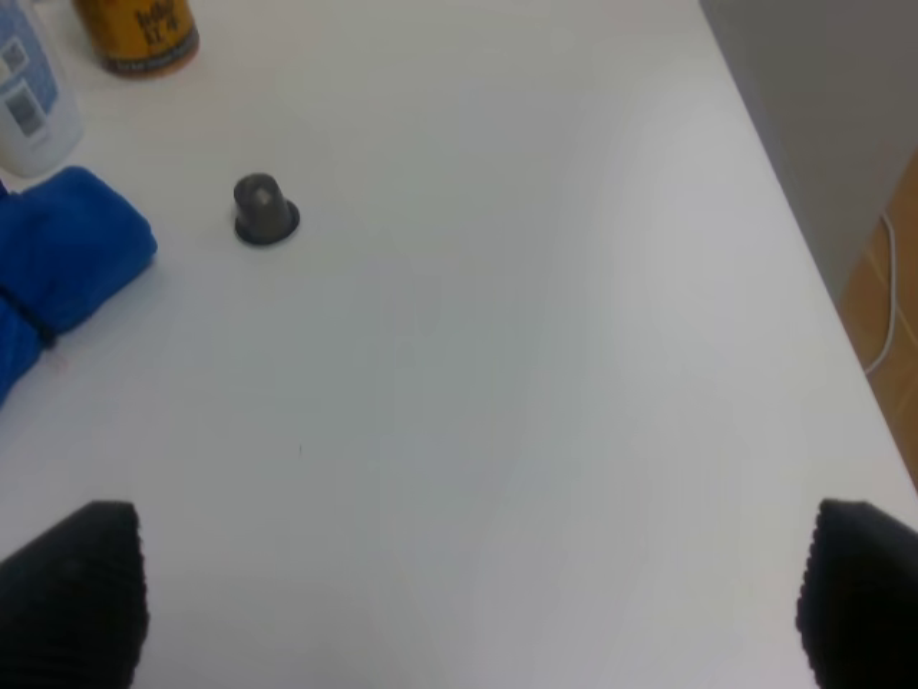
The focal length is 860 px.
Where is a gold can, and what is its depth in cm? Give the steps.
Position in the image: (141, 36)
Opposite edges: (91, 38), (198, 38)
Apparent size = 198 - 91 = 107 px
Physical size ≈ 6.3 cm
Depth = focal length * physical size / apparent size = 860 * 6.3 / 107 = 50.6 cm
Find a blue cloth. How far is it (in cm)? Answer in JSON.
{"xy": [75, 243], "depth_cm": 41.5}
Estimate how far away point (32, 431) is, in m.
0.40
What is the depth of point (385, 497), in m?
0.37
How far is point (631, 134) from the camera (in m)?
0.50
